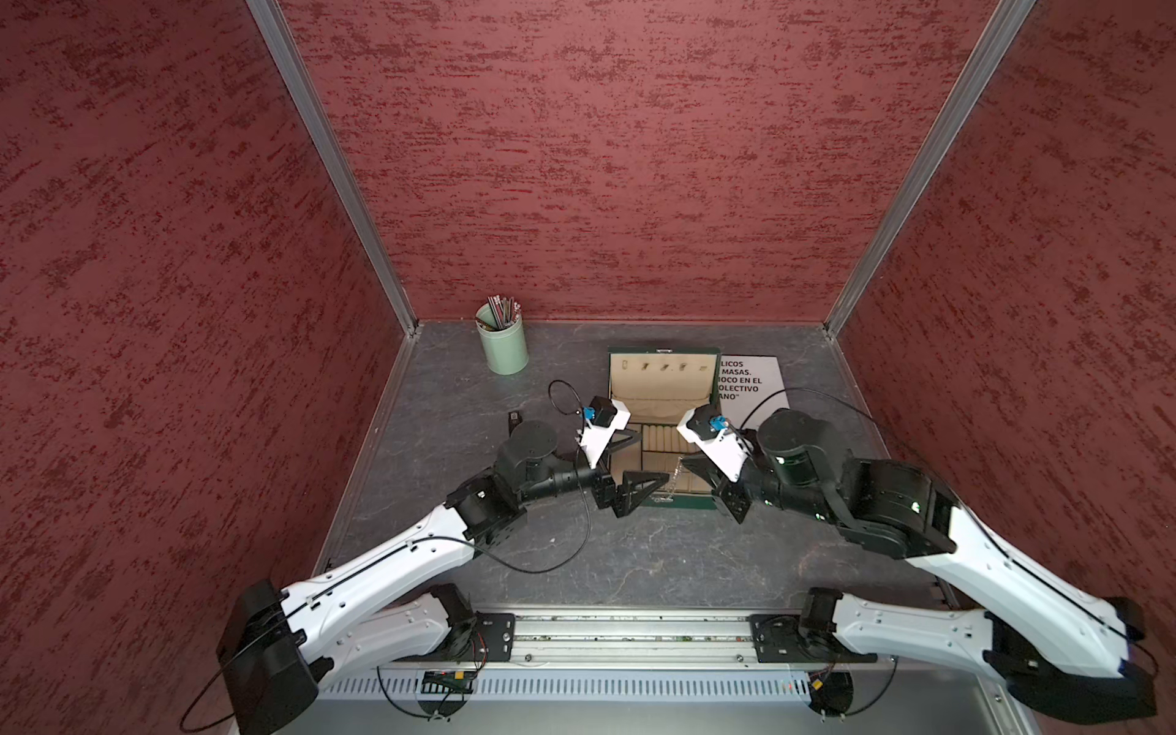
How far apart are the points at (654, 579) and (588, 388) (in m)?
0.465
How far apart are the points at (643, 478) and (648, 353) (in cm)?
35.3
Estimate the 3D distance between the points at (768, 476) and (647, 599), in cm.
43.4
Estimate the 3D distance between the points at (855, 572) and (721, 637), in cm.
28.8
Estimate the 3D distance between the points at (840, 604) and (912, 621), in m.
0.102
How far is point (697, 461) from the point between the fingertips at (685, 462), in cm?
4.4
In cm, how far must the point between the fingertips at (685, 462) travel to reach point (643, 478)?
7.4
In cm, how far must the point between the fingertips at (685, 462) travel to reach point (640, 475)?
7.5
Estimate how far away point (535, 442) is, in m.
0.531
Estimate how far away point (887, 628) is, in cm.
57.9
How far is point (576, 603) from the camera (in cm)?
79.5
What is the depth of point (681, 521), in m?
0.890
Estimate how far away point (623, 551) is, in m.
0.850
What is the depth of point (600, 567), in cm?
83.2
